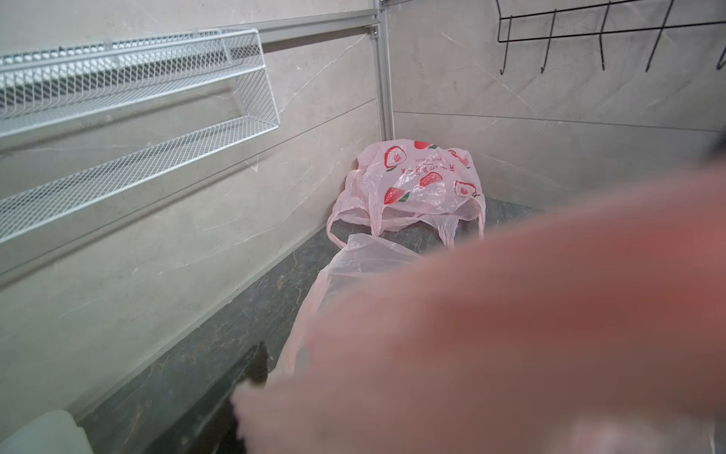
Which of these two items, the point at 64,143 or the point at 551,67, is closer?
the point at 64,143

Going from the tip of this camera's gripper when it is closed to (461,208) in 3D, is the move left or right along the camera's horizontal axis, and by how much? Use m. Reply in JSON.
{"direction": "right", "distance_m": 0.231}

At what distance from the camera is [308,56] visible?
1.863 feet

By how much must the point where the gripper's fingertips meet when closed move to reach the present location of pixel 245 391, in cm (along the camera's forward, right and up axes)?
(-1.8, -3.6, 0.1)

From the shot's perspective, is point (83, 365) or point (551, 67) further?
point (551, 67)

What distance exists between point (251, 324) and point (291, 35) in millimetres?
532

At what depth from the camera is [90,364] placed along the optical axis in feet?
1.32

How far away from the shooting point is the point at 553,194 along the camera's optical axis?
0.63 meters

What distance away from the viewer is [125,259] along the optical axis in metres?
0.41

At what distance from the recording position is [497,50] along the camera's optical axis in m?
0.56

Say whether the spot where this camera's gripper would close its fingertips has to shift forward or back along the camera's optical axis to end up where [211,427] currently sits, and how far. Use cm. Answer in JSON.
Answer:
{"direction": "back", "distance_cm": 3.3}

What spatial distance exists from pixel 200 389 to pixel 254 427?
1.396 ft

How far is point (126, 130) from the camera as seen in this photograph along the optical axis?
0.37 m

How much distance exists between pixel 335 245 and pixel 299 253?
86 mm

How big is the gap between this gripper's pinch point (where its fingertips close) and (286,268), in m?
0.51

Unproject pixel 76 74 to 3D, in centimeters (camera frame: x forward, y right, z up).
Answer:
(30.2, -34.3, 15.9)

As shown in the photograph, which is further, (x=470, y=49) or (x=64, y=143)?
(x=470, y=49)

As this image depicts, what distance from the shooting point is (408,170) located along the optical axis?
2.117 ft

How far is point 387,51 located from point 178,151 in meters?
0.60

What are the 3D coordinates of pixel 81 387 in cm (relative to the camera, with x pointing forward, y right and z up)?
(40.0, -44.3, -25.2)

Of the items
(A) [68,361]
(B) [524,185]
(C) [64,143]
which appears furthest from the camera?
(B) [524,185]

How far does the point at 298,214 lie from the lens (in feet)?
2.13

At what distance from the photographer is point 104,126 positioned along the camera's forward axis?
1.165ft

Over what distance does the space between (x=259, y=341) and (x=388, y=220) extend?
34.3cm

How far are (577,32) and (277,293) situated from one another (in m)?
0.74

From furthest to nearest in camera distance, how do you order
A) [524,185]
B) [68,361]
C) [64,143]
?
[524,185] > [68,361] > [64,143]

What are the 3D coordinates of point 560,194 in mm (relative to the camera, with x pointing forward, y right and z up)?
(623, 487, 51)
